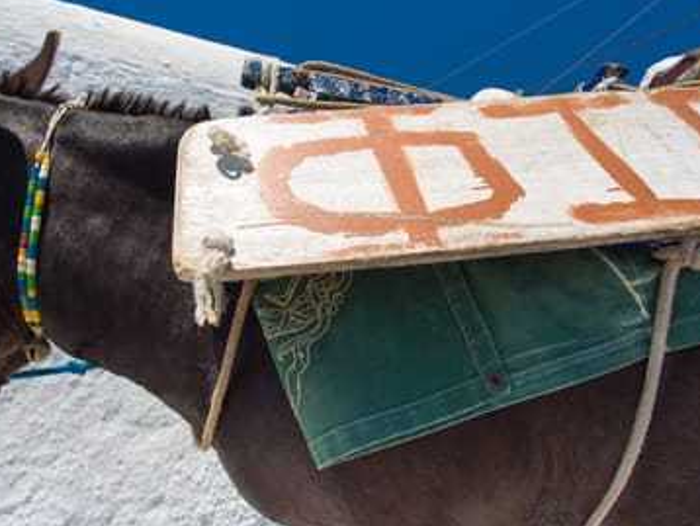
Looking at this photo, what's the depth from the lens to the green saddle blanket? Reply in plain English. From where the picture was taken, the green saddle blanket is about 85.2 centimetres away.
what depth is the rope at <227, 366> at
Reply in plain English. Judging by eye, the rope at <227, 366> is 90.8 centimetres from the camera.
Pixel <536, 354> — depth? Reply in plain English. Pixel <536, 354> has a depth from the camera of 83.7 centimetres.
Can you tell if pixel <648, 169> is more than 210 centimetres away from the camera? Nope.
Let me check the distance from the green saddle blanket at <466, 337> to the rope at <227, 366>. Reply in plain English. The Euclidean distance from the green saddle blanket at <466, 337> to the rope at <227, 366> measures 27.0 centimetres.
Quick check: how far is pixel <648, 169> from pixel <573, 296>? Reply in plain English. The distance separating pixel <648, 169> and pixel <573, 296> is roughly 16.2 centimetres.
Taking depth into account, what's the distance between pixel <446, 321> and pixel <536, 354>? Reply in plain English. As the crow flies, pixel <446, 321> to pixel <536, 354> is 9.9 centimetres.
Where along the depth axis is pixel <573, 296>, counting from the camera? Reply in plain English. From the viewpoint of this photo, pixel <573, 296> is 85.7 centimetres away.
